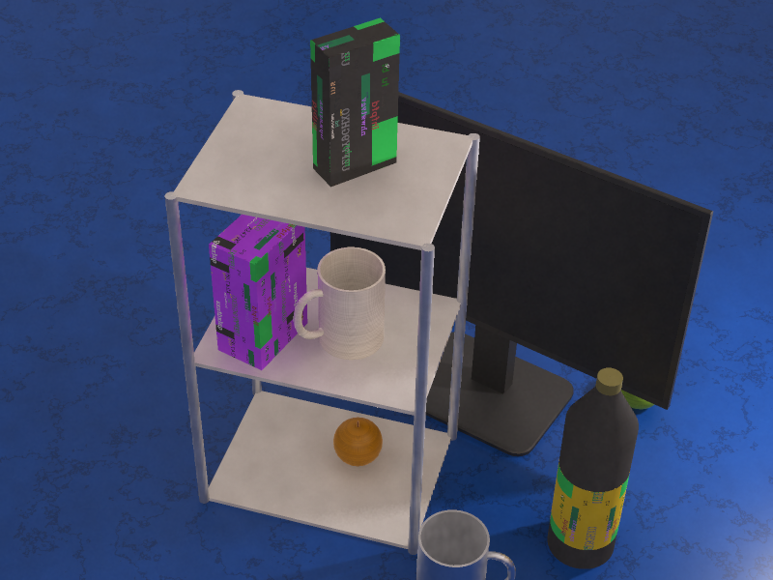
Would the monitor at (x=552, y=281) be more than 4 feet from the camera in this shot?
yes

What's the distance between the monitor at (x=552, y=281) and the mug at (x=348, y=310) in feet?
1.0 feet

Which sits closer to the camera, pixel (x=545, y=372) or the mug at (x=348, y=310), in this frame?
the mug at (x=348, y=310)

From this vantage point, how far off is the bottle at (x=592, y=474) in feet?
5.5 feet

Please identify which of pixel (x=508, y=511) and the box at (x=257, y=287) is nearest the camera.
the box at (x=257, y=287)

